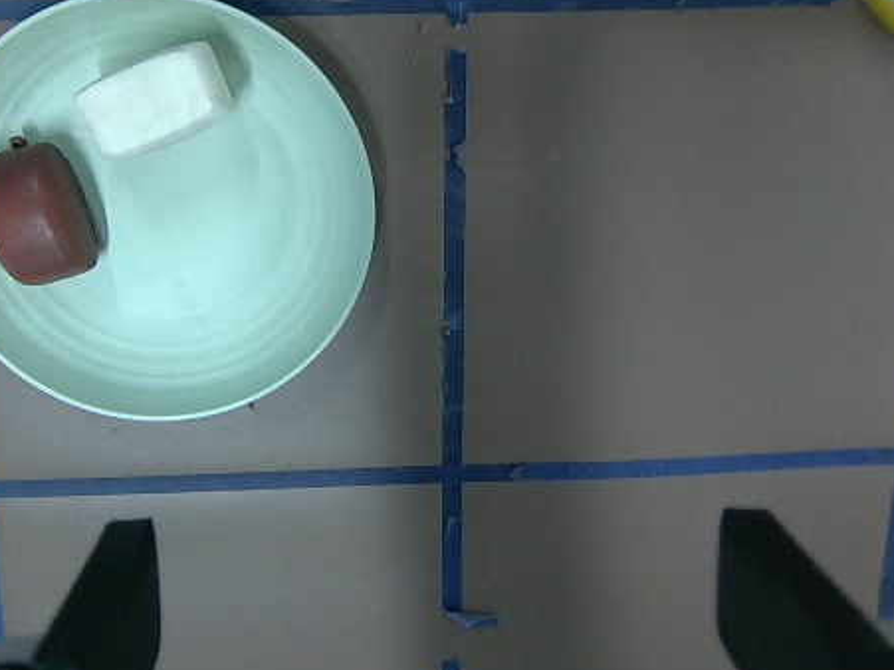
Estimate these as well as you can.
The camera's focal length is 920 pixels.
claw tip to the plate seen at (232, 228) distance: 295 millimeters
